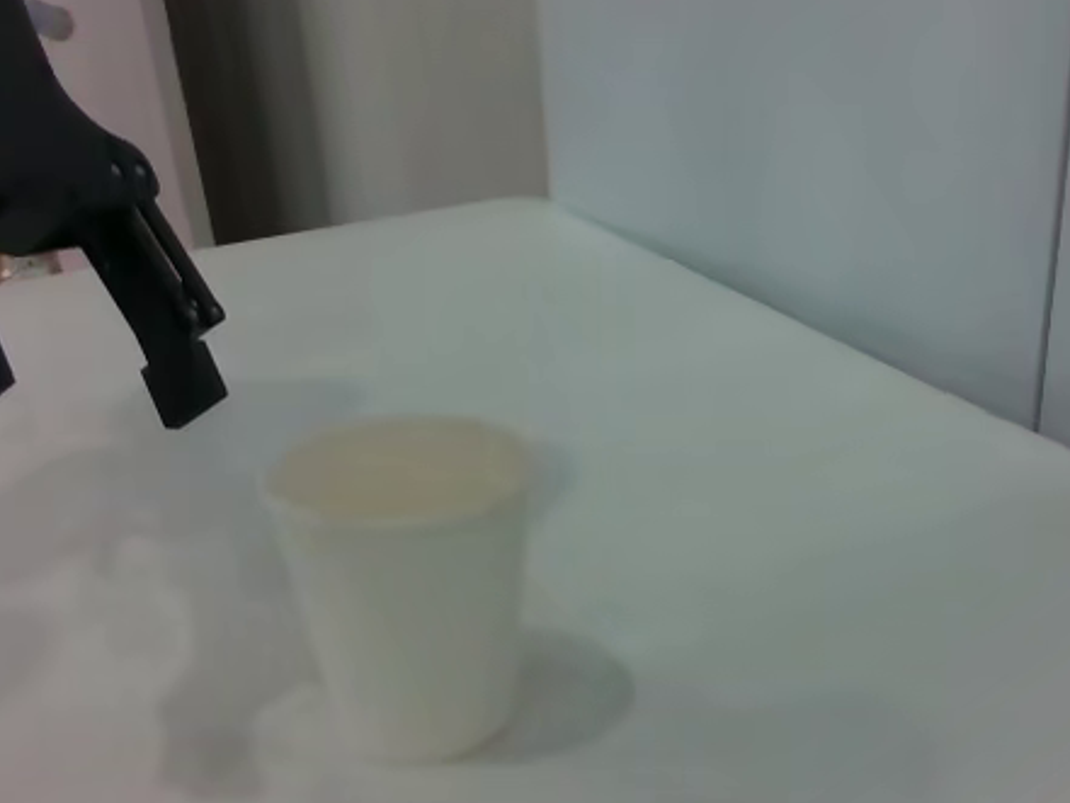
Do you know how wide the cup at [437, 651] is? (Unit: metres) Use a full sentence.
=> The cup at [437, 651] is roughly 0.060 m across.
